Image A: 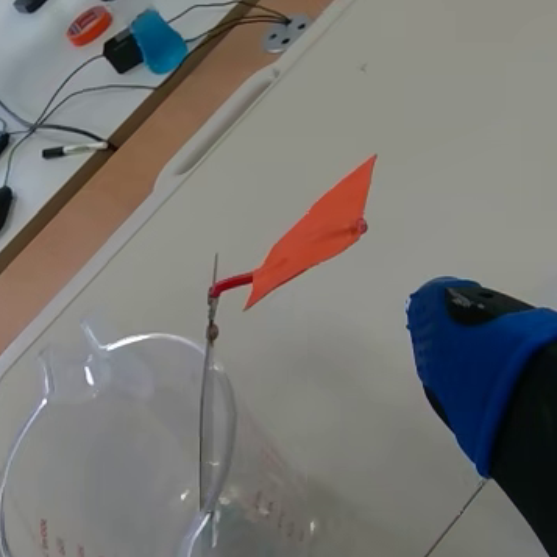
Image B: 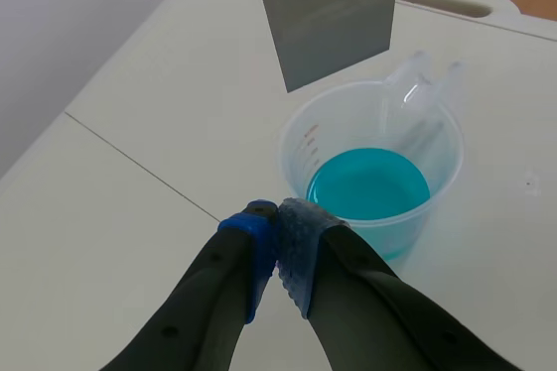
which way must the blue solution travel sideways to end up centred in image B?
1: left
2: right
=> 1: left
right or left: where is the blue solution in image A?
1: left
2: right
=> 1: left
